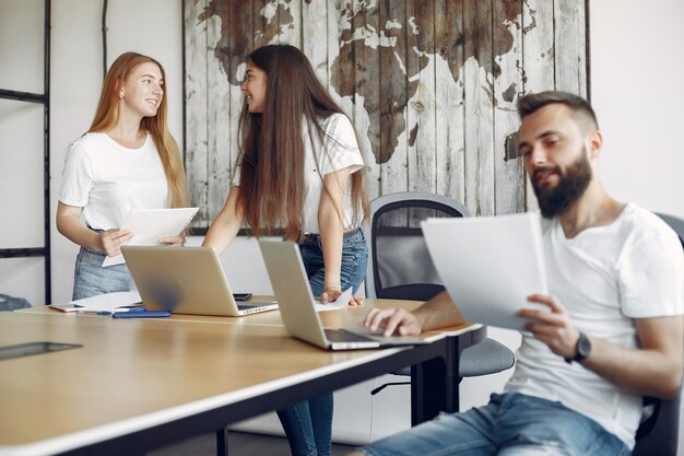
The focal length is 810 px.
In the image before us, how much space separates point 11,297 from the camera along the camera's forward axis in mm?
3891

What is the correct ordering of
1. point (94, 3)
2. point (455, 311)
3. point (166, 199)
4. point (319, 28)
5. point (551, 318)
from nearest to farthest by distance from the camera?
point (551, 318), point (455, 311), point (166, 199), point (319, 28), point (94, 3)

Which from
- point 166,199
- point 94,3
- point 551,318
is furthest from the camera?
point 94,3

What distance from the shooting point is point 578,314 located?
1492 millimetres

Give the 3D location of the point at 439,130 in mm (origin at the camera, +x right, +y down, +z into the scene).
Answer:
(399, -397, 3328)

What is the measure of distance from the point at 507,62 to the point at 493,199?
1.77 feet

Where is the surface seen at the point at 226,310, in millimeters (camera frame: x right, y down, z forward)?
(-286, 203, 2020)

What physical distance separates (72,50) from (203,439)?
2.14 m

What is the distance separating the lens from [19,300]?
389 cm

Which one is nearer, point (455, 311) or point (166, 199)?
point (455, 311)

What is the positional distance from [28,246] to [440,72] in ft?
7.93

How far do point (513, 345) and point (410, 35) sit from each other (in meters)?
1.33

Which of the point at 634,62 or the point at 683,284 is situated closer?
the point at 683,284

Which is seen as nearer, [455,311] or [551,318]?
[551,318]

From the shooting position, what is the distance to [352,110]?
3498 mm

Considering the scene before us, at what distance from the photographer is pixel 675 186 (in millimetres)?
2932

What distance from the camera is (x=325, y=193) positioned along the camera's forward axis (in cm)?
243

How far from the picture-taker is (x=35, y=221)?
435cm

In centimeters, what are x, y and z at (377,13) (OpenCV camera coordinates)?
(15, -90, 344)

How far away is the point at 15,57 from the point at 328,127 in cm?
263

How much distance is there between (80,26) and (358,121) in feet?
5.81

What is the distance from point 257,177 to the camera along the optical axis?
251cm

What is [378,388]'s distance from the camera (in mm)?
3146
